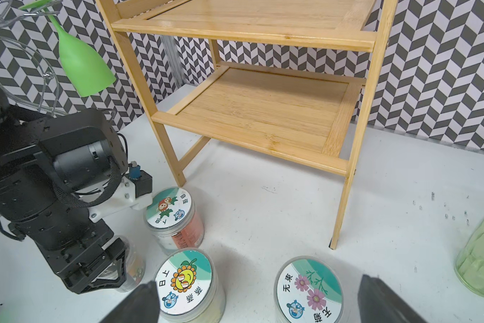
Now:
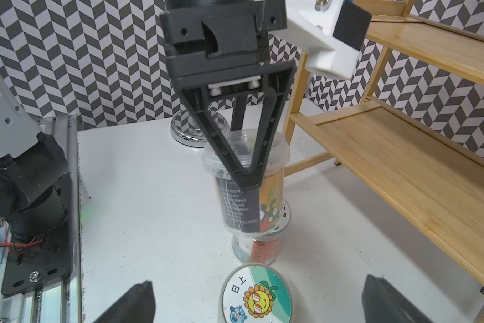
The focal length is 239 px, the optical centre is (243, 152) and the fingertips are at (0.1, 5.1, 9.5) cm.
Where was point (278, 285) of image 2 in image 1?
[197, 256]
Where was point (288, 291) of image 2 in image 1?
[206, 255]
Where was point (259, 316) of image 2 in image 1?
[187, 288]
